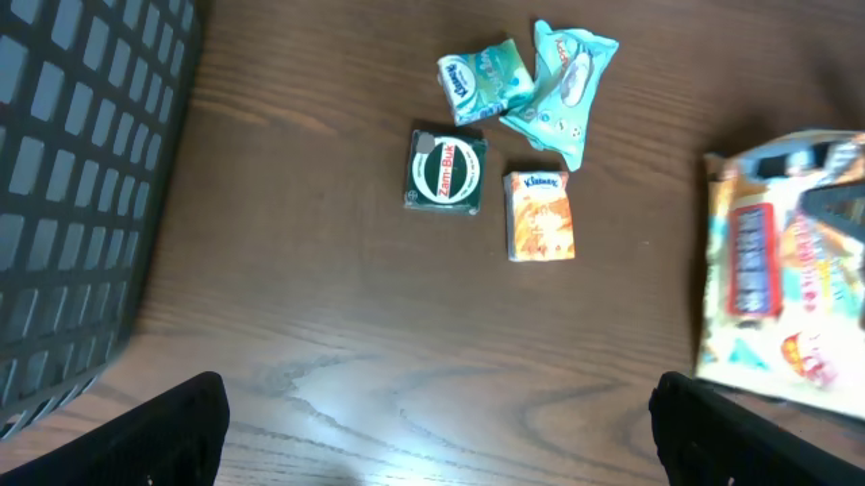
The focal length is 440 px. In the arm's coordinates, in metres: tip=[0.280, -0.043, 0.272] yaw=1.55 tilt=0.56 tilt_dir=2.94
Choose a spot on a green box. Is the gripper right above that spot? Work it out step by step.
Green box: pixel (449, 155)
Where the gripper would land: (397, 314)
Error right in the image ≈ 0.039 m
Error up in the image ≈ 0.131 m
Image right, in the arm's axes = (cos(yaw), sin(yaw)) = (cos(1.55), sin(1.55)) = (0.021, 1.000)
Image up, in the arm's axes = (-sin(yaw), cos(yaw)) = (-1.000, 0.021)
Move = error right × image right + error up × image up = 0.039 × (0.021, 1.000) + 0.131 × (-1.000, 0.021) = (-0.130, 0.042) m
Target = tip + move = (0.280, -0.043) + (-0.130, 0.042) = (0.150, -0.001) m
Length of the move = √((-0.130)² + 0.042²) = 0.137 m
Lined up (within 0.02 m)? 0.137 ≥ 0.02, so no
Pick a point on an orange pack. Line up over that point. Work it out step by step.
Orange pack: pixel (538, 207)
Where the gripper would land: (397, 314)
Error right in the image ≈ 0.112 m
Error up in the image ≈ 0.088 m
Image right, in the arm's axes = (cos(yaw), sin(yaw)) = (cos(1.55), sin(1.55)) = (0.021, 1.000)
Image up, in the arm's axes = (-sin(yaw), cos(yaw)) = (-1.000, 0.021)
Move = error right × image right + error up × image up = 0.112 × (0.021, 1.000) + 0.088 × (-1.000, 0.021) = (-0.086, 0.114) m
Target = tip + move = (0.280, -0.043) + (-0.086, 0.114) = (0.194, 0.071) m
Length of the move = √((-0.086)² + 0.114²) = 0.143 m
Lined up before the move (within 0.02 m)? 0.143 ≥ 0.02, so no
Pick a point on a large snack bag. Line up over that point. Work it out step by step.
Large snack bag: pixel (781, 350)
Where the gripper would land: (397, 314)
Error right in the image ≈ 0.328 m
Error up in the image ≈ -0.028 m
Image right, in the arm's axes = (cos(yaw), sin(yaw)) = (cos(1.55), sin(1.55)) = (0.021, 1.000)
Image up, in the arm's axes = (-sin(yaw), cos(yaw)) = (-1.000, 0.021)
Move = error right × image right + error up × image up = 0.328 × (0.021, 1.000) + (-0.028) × (-1.000, 0.021) = (0.035, 0.327) m
Target = tip + move = (0.280, -0.043) + (0.035, 0.327) = (0.315, 0.284) m
Length of the move = √(0.035² + 0.327²) = 0.329 m
Lined up before the move (within 0.02 m)? 0.329 ≥ 0.02, so no
